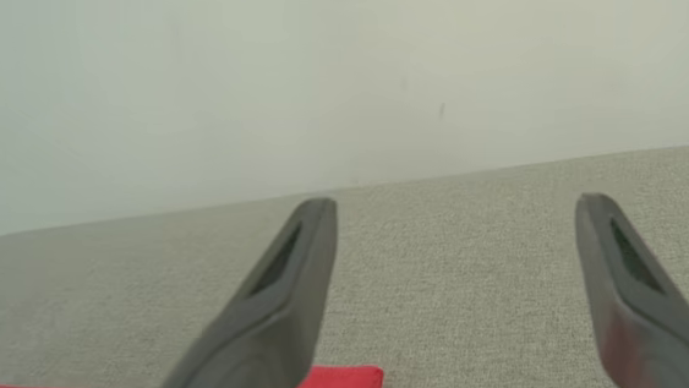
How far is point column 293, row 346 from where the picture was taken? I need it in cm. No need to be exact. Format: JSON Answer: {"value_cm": 9}
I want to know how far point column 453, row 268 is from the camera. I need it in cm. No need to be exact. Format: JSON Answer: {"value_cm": 34}
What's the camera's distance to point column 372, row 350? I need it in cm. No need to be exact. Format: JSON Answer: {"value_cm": 29}
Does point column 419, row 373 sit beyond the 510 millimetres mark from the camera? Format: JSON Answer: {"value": false}
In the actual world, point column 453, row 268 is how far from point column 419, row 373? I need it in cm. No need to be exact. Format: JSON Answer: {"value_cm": 8}
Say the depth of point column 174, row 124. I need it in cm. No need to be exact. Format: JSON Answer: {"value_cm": 75}
